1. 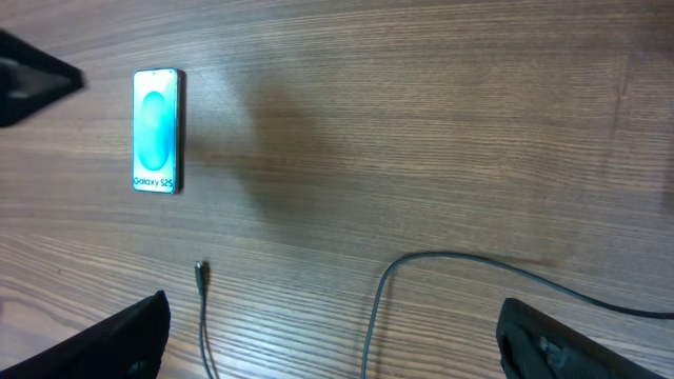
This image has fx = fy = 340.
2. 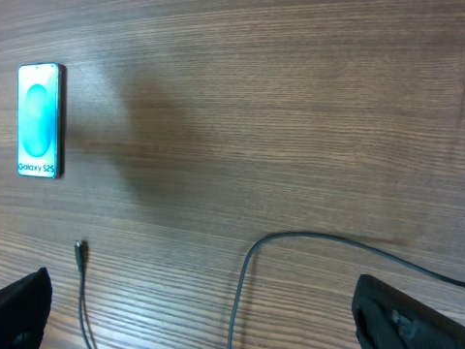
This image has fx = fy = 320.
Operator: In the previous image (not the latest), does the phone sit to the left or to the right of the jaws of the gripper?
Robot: left
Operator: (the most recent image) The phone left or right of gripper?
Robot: left
